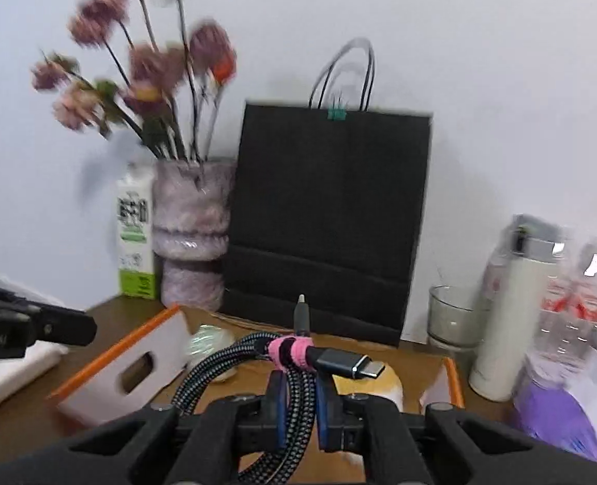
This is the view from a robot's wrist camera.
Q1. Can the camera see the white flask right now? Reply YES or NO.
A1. YES

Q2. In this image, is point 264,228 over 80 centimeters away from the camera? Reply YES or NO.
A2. NO

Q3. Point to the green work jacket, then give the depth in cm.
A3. Can't see any green work jacket

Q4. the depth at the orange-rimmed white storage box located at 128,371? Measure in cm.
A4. 34.4 centimeters

